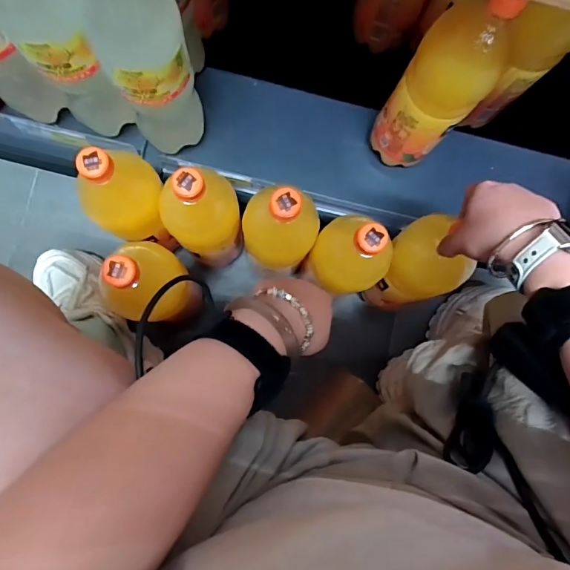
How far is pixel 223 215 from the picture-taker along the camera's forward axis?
1.556 feet

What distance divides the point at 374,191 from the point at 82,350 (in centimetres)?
47.3

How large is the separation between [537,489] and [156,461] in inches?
9.37

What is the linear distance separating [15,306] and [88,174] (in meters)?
0.18

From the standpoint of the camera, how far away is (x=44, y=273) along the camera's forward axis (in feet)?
1.90

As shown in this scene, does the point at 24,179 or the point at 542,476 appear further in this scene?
the point at 24,179

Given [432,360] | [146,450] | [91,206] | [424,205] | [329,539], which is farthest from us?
[424,205]

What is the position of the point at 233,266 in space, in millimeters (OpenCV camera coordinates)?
(-81, -30, 665)

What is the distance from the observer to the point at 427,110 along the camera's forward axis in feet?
1.52

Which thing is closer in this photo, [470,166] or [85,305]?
[85,305]

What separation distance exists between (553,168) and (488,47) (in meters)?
0.32

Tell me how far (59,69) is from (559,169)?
64.8cm

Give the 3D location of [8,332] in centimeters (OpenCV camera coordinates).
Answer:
(-15.1, 2.6, 23.2)

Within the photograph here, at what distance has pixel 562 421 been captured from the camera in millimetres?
296

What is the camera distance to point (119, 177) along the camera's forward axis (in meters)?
0.43

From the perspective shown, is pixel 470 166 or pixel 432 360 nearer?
pixel 432 360

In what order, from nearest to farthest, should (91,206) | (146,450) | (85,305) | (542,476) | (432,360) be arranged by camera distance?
(146,450) → (542,476) → (432,360) → (91,206) → (85,305)

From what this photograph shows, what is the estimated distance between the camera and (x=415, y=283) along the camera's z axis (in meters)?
0.49

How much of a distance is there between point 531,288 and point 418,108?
26.3 cm

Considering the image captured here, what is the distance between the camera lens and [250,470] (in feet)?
0.97

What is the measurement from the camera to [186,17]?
0.48m

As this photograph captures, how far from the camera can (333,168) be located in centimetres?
61.6

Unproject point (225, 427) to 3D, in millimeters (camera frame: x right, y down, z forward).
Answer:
(-34, 82, 243)
